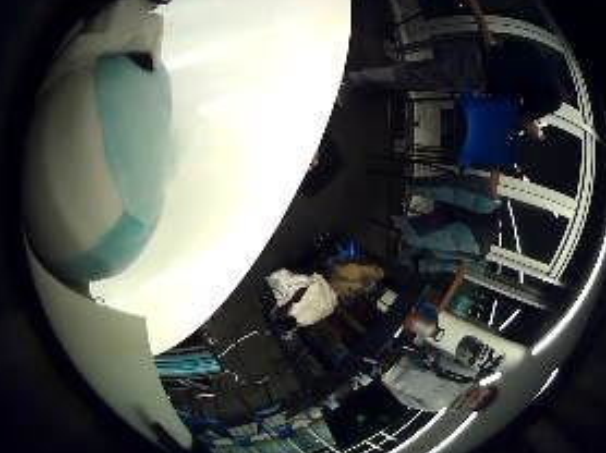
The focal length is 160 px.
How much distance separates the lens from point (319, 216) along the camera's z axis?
121.8 cm

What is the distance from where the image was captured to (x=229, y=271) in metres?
0.176

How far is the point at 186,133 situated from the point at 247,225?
4.07 inches

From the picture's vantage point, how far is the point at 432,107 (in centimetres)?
128.5

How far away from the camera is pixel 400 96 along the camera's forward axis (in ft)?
3.871

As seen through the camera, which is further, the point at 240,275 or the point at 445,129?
the point at 445,129

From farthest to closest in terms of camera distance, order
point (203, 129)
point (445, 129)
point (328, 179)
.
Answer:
point (445, 129), point (328, 179), point (203, 129)

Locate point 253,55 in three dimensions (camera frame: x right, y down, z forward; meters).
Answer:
(-0.051, -0.152, 0.093)

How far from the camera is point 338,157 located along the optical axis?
2.698 feet

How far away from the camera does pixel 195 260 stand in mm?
150

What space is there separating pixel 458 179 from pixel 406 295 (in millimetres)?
756

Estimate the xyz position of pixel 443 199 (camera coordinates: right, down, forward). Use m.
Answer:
(0.877, -0.132, 0.788)

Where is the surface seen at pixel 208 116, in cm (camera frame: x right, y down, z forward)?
(-8.3, -8.7, 10.5)

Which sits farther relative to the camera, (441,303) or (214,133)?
(441,303)

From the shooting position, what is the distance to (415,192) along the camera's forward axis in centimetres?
93.3

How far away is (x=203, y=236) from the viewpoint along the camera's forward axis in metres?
0.146

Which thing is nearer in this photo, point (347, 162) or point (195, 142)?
point (195, 142)

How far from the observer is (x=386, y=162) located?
1449mm

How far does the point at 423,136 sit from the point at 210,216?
8.042 ft

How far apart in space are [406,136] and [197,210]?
2013 millimetres

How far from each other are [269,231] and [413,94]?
2.355 m

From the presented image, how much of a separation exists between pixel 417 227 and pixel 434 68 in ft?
3.190

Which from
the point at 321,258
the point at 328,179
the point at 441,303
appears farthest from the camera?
the point at 441,303
